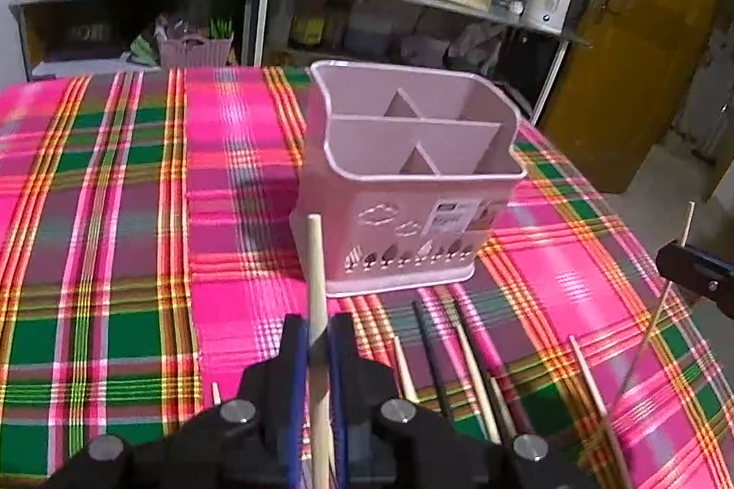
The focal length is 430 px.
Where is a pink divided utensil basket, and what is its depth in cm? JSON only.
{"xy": [411, 183], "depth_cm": 25.3}
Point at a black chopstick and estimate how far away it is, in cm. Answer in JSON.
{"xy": [430, 356], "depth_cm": 28.2}
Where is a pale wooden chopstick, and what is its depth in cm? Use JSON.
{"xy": [315, 266], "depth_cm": 14.5}
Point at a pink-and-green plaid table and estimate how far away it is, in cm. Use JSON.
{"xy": [77, 294], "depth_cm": 27.5}
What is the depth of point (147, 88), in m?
0.51
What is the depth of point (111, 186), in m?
0.36
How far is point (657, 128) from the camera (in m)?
1.63
